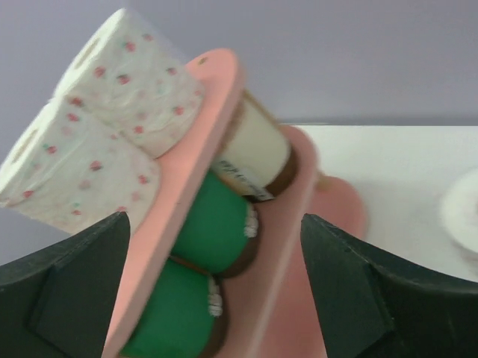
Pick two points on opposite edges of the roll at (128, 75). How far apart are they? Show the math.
True size ≈ 13.1 cm
Edges: (83, 47), (194, 117)
Apparent size = sqrt((194 - 83)^2 + (117 - 47)^2) = 131 px
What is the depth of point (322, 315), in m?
0.119
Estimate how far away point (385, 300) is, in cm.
7.5
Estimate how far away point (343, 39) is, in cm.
48.4
